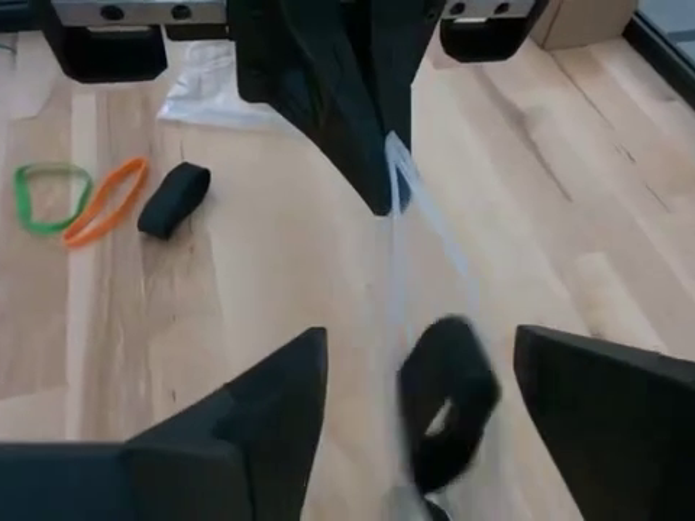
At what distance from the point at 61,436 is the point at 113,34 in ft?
0.660

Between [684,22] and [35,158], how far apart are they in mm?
2469

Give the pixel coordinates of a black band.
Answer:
[446,398]

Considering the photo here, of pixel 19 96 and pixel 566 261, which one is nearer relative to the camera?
pixel 566 261

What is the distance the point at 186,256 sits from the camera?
314 millimetres

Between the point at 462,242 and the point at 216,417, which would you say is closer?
the point at 216,417

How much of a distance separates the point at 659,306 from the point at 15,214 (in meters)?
0.442

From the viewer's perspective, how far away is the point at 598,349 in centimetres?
7.7

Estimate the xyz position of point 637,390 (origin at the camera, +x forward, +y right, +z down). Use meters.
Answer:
(0.065, 0.042, 0.019)

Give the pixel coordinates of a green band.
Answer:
(49, 198)

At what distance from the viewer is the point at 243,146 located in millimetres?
370

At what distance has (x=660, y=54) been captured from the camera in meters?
0.450

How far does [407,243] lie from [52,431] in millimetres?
233

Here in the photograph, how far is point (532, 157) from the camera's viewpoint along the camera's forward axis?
1.243 ft

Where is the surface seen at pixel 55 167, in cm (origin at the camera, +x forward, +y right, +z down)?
(35.1, -21.0, -6.8)

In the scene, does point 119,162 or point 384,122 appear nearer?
point 384,122

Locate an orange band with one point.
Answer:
[107, 198]

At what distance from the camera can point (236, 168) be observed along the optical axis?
35.7 cm

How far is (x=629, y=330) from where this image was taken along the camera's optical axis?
296mm

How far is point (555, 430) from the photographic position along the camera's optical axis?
0.082 meters
